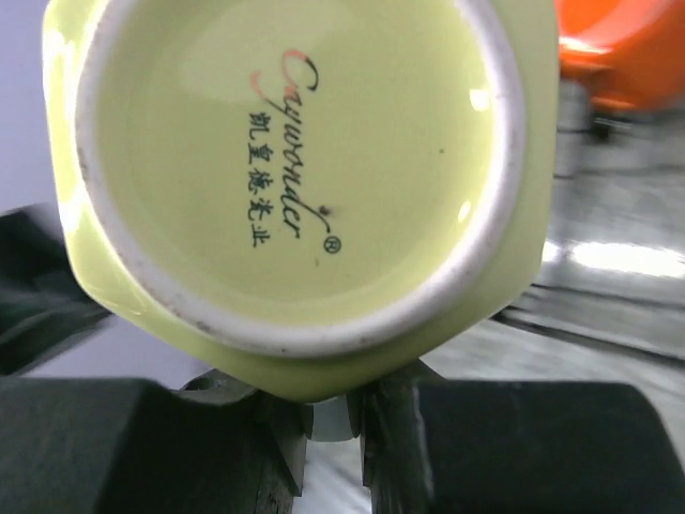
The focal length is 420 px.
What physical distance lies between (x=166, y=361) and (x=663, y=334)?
80.1 cm

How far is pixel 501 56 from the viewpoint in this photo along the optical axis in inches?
2.50

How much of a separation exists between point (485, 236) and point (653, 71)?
0.903ft

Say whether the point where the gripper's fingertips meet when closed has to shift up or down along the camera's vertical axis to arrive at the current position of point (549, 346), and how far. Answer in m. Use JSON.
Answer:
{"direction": "down", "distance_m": 0.057}

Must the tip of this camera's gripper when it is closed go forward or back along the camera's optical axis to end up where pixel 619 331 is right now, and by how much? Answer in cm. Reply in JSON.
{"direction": "forward", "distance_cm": 16.0}

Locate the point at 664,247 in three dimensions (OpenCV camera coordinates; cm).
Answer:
(22.3, -0.5, 29.5)

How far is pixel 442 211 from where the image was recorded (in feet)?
0.22

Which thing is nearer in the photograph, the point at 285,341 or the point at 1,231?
the point at 285,341

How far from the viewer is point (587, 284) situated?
33.2 centimetres

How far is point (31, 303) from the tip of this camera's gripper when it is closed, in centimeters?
21.4

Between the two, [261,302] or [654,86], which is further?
[654,86]

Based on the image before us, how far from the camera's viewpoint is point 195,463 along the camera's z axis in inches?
1.28

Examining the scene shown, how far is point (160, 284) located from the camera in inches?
2.44

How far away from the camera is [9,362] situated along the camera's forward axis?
253 mm

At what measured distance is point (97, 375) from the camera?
74.5cm

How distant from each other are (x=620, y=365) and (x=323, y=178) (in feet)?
1.07

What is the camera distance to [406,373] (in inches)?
3.12

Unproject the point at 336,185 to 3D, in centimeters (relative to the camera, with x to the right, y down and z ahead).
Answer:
(-0.2, -1.1, 6.6)

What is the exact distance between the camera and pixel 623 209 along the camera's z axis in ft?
1.05

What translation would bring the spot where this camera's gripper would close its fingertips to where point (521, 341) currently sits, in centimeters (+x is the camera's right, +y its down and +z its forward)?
(15.4, 5.7, 21.6)

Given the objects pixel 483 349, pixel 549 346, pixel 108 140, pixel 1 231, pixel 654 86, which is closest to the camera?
pixel 108 140

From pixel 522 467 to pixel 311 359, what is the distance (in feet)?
0.14

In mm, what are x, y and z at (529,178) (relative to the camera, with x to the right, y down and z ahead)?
(30, -13, 69)

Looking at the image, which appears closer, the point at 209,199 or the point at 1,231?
the point at 209,199

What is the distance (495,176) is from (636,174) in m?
0.32

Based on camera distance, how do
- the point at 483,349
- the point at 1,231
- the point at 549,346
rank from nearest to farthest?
1. the point at 1,231
2. the point at 549,346
3. the point at 483,349

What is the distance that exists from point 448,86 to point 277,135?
0.03 meters
